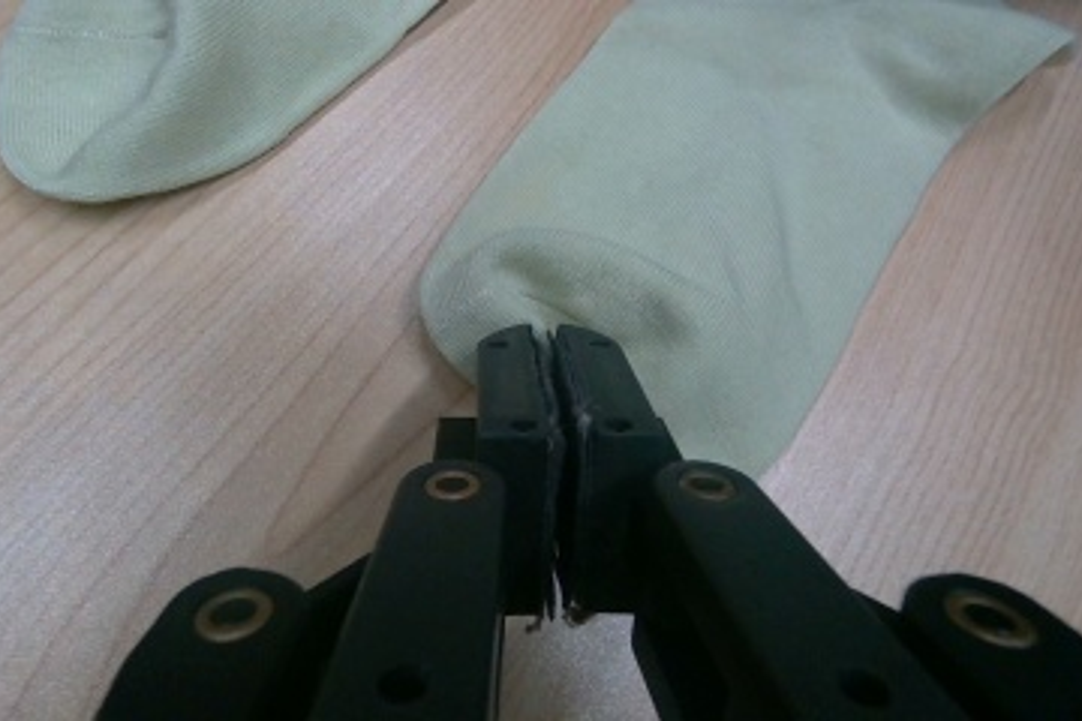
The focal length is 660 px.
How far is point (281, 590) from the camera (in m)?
0.060
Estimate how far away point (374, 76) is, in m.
0.136
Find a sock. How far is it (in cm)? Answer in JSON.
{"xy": [680, 220], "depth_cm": 11.1}
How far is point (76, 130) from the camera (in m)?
0.123
